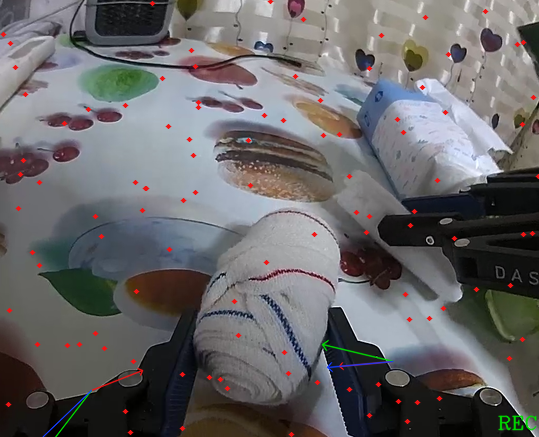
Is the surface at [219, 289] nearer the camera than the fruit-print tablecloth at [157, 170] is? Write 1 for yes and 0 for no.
1

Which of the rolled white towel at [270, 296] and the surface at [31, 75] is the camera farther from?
My answer is the surface at [31, 75].

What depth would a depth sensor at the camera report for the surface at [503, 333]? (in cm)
17.9 centimetres or so.

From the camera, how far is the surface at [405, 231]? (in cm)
Approximately 16.9 centimetres.

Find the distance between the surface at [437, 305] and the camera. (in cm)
It's 18.8 centimetres away.

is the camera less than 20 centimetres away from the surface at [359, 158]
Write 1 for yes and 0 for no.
0

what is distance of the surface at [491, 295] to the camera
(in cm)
19.7 centimetres from the camera.

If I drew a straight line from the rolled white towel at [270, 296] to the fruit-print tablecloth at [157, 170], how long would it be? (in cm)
My estimate is 14.0 centimetres.

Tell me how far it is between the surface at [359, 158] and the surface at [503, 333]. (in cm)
I get 19.7 centimetres.

